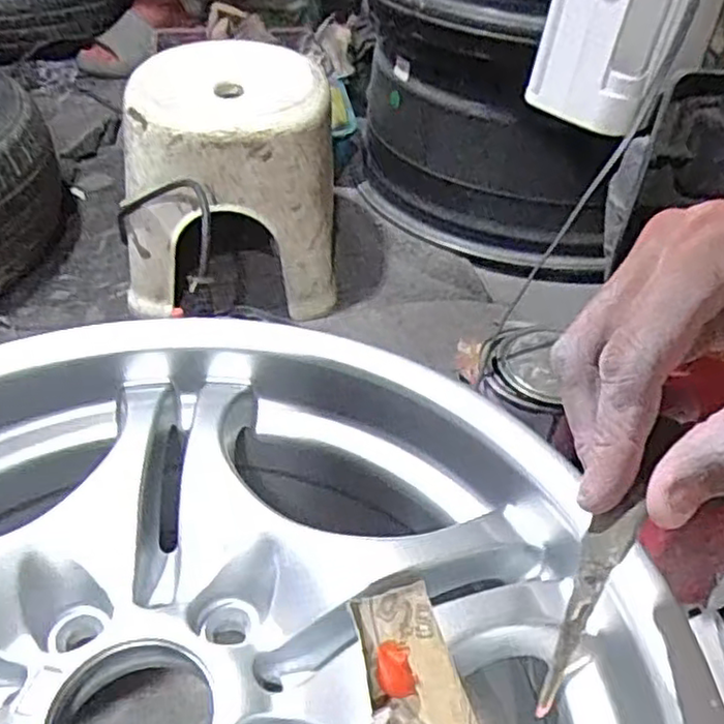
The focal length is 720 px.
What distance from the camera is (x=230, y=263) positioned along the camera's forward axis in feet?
2.889

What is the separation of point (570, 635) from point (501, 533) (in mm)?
144

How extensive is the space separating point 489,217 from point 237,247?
32.5 centimetres

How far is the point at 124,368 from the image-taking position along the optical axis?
445 mm

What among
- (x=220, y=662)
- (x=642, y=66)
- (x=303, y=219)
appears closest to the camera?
(x=220, y=662)

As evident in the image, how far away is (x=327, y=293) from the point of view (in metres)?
0.828

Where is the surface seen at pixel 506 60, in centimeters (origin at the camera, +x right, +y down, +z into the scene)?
(15.9, -33.3, 79.1)

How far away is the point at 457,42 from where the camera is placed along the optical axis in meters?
0.799

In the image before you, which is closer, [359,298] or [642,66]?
[642,66]

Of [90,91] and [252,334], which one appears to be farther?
[90,91]

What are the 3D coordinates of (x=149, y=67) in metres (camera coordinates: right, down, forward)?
(-0.243, -0.336, 0.819)

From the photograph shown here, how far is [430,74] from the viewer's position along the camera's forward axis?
0.847 m

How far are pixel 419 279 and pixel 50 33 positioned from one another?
2.848 feet

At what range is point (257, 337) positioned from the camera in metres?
0.447

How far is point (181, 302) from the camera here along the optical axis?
2.671 ft

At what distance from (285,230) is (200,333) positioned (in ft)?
1.096

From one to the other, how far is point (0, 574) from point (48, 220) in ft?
1.954

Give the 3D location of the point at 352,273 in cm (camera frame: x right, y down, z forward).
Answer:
(-1.3, -11.6, 93.8)

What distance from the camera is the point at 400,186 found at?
37.98 inches

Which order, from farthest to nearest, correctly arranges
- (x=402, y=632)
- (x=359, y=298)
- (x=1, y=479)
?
(x=359, y=298), (x=1, y=479), (x=402, y=632)

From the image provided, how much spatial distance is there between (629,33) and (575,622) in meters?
0.461

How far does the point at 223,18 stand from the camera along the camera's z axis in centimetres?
122.8

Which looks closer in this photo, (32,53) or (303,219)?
(303,219)
